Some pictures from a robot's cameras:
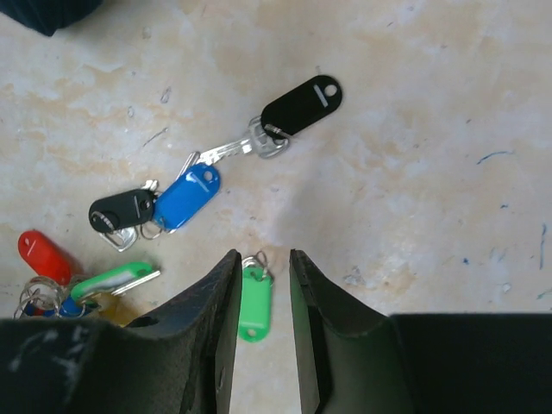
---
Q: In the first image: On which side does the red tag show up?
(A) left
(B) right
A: (A) left
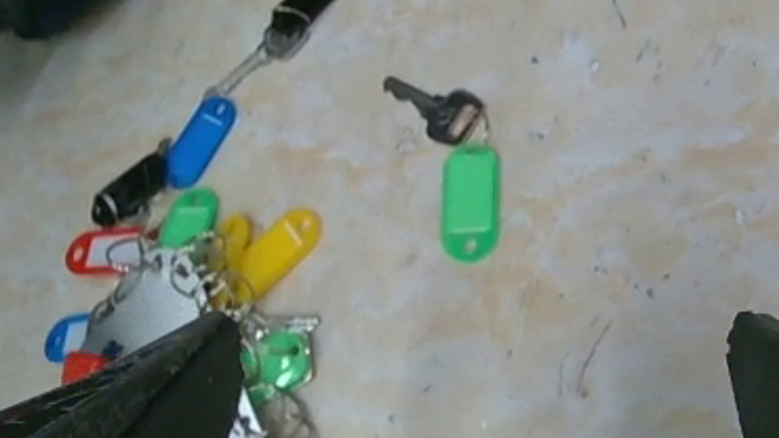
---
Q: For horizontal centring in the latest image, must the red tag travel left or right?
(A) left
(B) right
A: (B) right
